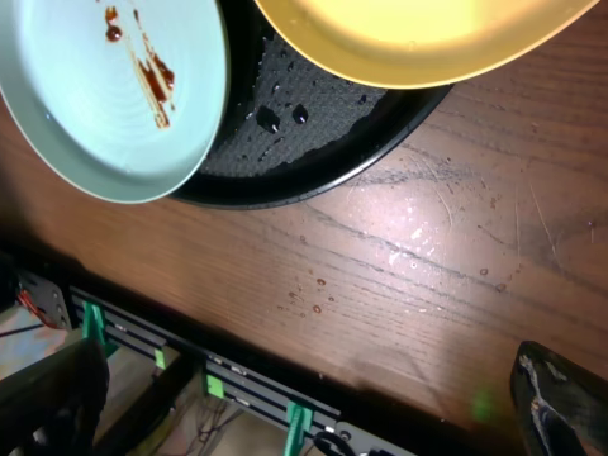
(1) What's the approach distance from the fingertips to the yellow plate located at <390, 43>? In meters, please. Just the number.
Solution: 0.134
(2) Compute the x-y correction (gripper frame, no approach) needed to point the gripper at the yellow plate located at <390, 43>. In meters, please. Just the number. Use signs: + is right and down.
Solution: 0.039, -0.069
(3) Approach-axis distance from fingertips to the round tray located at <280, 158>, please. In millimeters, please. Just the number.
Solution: 180
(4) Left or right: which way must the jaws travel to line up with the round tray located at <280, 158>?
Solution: left
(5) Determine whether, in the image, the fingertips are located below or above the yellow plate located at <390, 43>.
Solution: below
